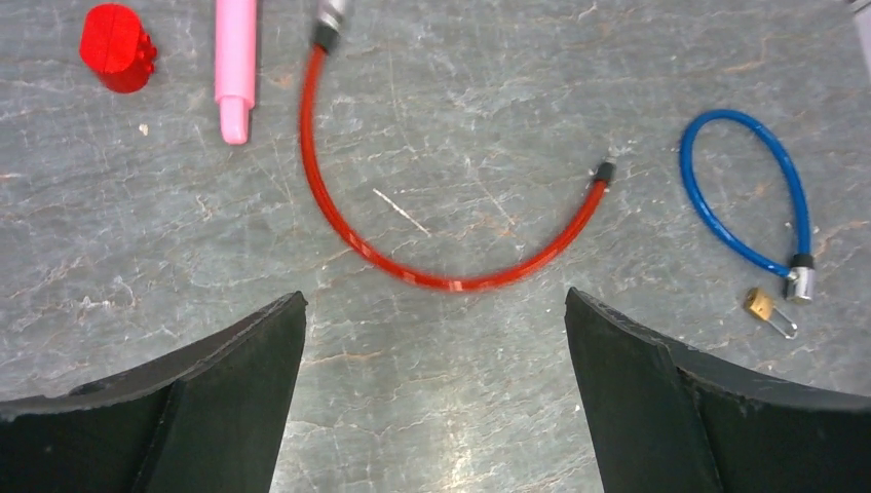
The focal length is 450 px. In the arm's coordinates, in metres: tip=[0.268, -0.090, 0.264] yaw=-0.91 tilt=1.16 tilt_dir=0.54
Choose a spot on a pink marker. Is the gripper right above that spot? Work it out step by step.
Pink marker: at (234, 113)
Where the gripper would land: (363, 344)
Error right in the image ≈ -0.118 m
Error up in the image ≈ 0.188 m
Image right, in the arm's axes = (cos(yaw), sin(yaw)) = (cos(-0.91), sin(-0.91)) = (0.614, -0.790)
Image up, in the arm's axes = (-sin(yaw), cos(yaw)) = (0.790, 0.614)
Move = error right × image right + error up × image up = -0.118 × (0.614, -0.790) + 0.188 × (0.790, 0.614) = (0.076, 0.209) m
Target = tip + move = (0.268, -0.090) + (0.076, 0.209) = (0.344, 0.119) m
Distance to move = √(0.076² + 0.209²) = 0.222 m
Lined up (within 0.02 m)? 0.222 ≥ 0.02, so no
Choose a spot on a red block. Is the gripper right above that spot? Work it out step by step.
Red block: at (116, 48)
Where the gripper would land: (363, 344)
Error right in the image ≈ -0.209 m
Error up in the image ≈ 0.227 m
Image right, in the arm's axes = (cos(yaw), sin(yaw)) = (cos(-0.91), sin(-0.91)) = (0.614, -0.790)
Image up, in the arm's axes = (-sin(yaw), cos(yaw)) = (0.790, 0.614)
Move = error right × image right + error up × image up = -0.209 × (0.614, -0.790) + 0.227 × (0.790, 0.614) = (0.051, 0.304) m
Target = tip + move = (0.268, -0.090) + (0.051, 0.304) = (0.319, 0.214) m
Distance to move = √(0.051² + 0.304²) = 0.308 m
Lined up (within 0.02 m)? 0.308 ≥ 0.02, so no
